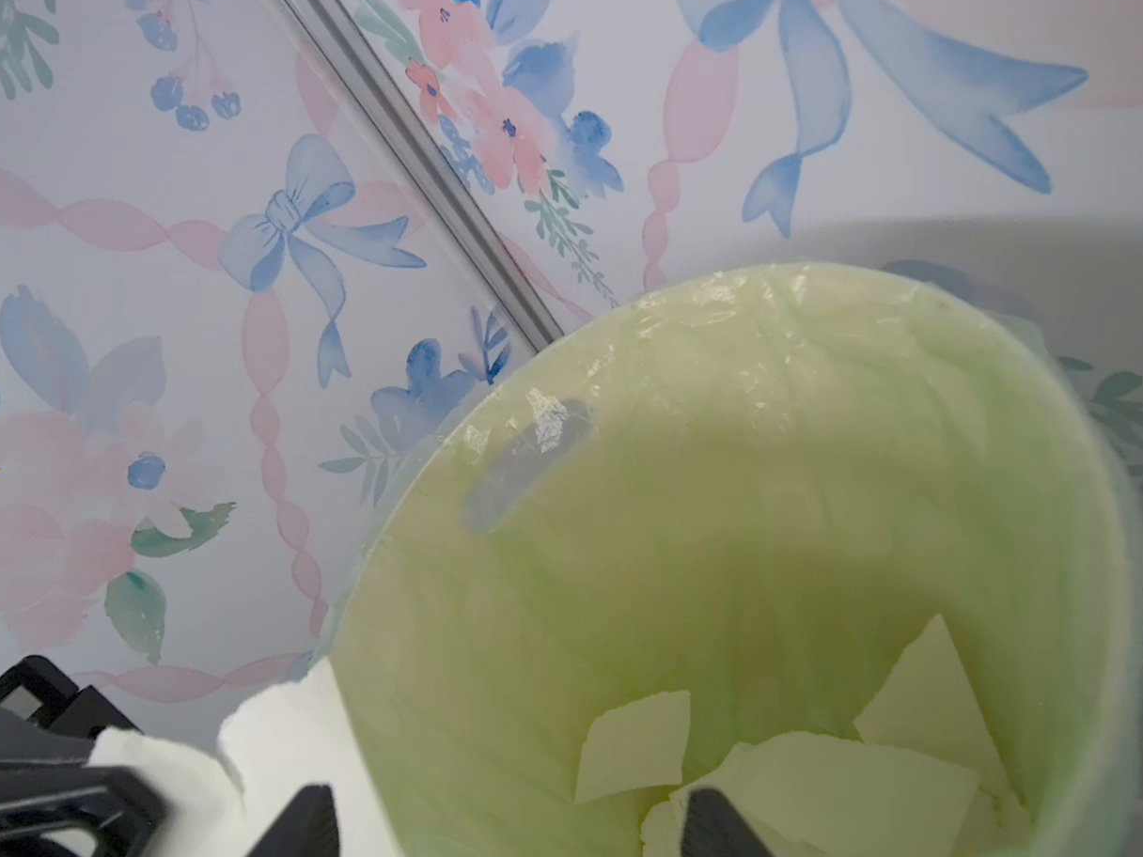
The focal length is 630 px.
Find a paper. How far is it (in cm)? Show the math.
Pixel: (634, 746)
Edge pixels: (623, 706), (640, 788)
Apparent span = sqrt((640 - 623)^2 + (788 - 706)^2) = 84 px
Physical span ≈ 5.0 cm
Depth = focal length * physical span / apparent span = 630 * 5.0 / 84 = 37.5 cm
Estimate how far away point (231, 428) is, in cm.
57.9
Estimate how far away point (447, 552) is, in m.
0.317
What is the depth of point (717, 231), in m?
0.424
